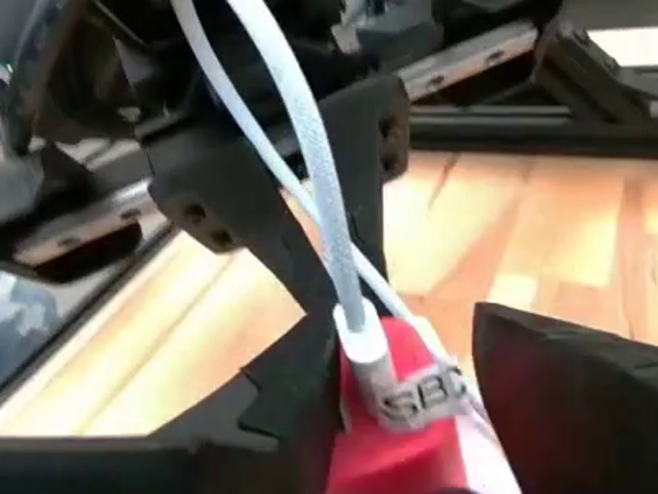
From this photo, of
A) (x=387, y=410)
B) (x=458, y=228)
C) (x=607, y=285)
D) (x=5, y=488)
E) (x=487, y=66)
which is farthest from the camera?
(x=458, y=228)

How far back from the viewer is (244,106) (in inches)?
5.15

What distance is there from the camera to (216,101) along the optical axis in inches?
5.42

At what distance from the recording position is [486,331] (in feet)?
0.324

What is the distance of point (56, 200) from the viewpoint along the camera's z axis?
15.7 centimetres

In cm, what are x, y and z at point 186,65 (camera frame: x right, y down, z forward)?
(-3.6, -4.7, 13.8)

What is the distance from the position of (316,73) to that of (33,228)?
93mm

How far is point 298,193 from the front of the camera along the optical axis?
128 millimetres

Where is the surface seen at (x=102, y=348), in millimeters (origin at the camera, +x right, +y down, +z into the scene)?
(-97, 43, 235)

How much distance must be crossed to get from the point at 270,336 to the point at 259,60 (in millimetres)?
116

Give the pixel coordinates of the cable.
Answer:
(270, 116)

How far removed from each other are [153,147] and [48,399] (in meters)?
0.137

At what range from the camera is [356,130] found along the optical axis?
138 millimetres

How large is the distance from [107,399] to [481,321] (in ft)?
0.542

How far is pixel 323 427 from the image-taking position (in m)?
0.081

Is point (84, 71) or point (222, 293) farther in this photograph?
point (222, 293)

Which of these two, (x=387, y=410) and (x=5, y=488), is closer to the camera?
(x=5, y=488)

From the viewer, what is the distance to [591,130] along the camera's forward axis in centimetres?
26.3
